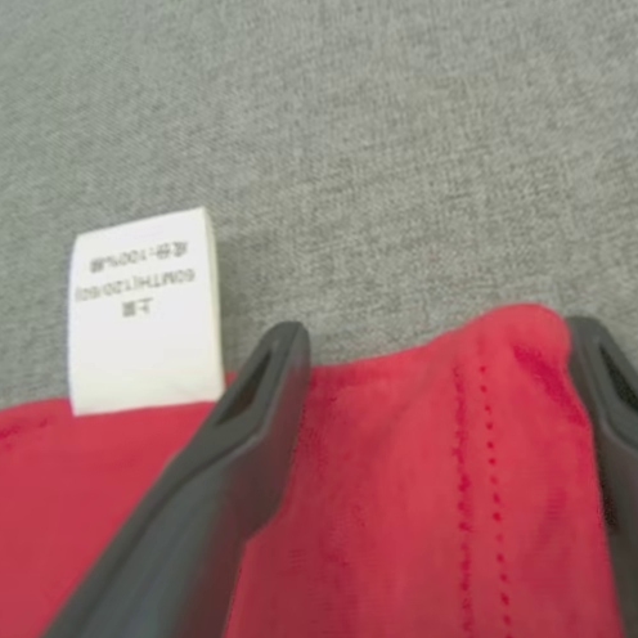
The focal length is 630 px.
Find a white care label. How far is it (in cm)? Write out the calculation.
Position in the image: (144, 318)
Edges: (135, 222), (148, 405)
Apparent span = √((148 − 135)² + (405 − 222)²) = 183 px
Actual span ≈ 3.2 cm
Distance from the camera = focal length × actual span / apparent span = 630 × 3.2 / 183 = 11.0 cm
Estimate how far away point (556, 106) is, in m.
0.114
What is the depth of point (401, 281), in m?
0.109
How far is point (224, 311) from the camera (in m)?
0.117
